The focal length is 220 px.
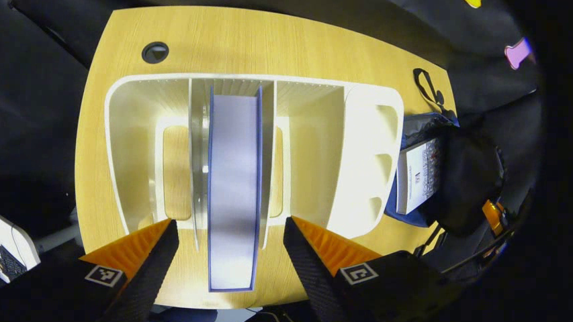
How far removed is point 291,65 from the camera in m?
0.359

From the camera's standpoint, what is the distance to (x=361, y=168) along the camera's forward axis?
0.768 feet

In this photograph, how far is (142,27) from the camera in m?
0.251

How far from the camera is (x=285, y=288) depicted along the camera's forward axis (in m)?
0.375

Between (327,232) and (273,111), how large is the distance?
12.1 cm

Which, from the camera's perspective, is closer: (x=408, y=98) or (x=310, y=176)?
(x=310, y=176)

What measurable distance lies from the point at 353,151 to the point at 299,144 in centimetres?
11.7

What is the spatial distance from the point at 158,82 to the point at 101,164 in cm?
23.3

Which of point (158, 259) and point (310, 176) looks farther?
point (310, 176)

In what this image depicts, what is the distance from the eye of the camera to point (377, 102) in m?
0.216

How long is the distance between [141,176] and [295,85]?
0.759ft

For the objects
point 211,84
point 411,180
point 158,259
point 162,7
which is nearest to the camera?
point 158,259

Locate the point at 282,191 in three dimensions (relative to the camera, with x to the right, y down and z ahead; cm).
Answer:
(-0.5, 5.9, 35.9)

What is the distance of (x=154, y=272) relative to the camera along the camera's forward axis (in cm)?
8.2

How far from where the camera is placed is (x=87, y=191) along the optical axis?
0.793ft

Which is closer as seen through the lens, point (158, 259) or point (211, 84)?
point (158, 259)

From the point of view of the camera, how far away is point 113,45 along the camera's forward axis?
23.5 centimetres

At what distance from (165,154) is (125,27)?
1.005ft

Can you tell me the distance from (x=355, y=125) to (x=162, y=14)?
40.8 cm

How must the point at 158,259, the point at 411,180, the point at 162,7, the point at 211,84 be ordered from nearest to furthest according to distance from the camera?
the point at 158,259 → the point at 211,84 → the point at 162,7 → the point at 411,180

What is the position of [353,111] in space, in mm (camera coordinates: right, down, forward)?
(71, -55, 208)

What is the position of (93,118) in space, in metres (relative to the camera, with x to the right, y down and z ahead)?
(-0.320, -0.073, 0.241)

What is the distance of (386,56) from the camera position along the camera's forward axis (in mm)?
461
